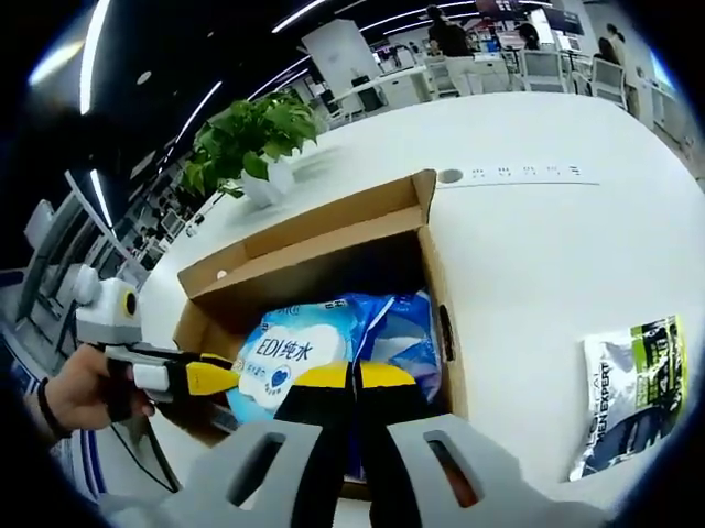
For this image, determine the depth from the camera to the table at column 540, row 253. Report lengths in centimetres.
17.5
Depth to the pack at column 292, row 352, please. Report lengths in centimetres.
14.6
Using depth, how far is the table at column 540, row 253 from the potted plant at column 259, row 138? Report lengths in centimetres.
55.6
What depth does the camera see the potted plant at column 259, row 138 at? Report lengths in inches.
17.6
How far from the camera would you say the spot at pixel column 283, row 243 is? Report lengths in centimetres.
34.6
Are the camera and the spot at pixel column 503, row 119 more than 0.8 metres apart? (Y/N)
N.
